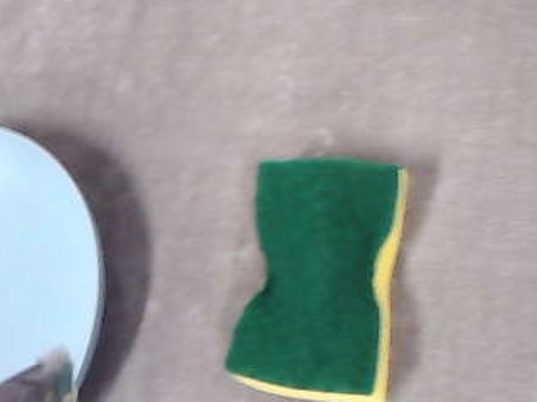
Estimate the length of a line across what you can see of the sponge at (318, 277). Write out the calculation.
Physical span ≈ 10.7 cm
Endpoints: (303, 400), (333, 158)
Span in pixels = sqrt((333 - 303)^2 + (400 - 158)^2) = 244 px
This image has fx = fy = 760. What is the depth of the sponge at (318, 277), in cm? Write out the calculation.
Distance = focal length * physical span / span in pixels = 760 * 10.7 / 244 = 33.3 cm
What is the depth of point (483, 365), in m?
0.31
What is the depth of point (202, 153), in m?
0.39
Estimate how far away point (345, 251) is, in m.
0.31
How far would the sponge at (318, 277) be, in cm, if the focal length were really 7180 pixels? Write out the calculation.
Distance = focal length * physical span / span in pixels = 7180 * 10.7 / 244 = 314.9 cm
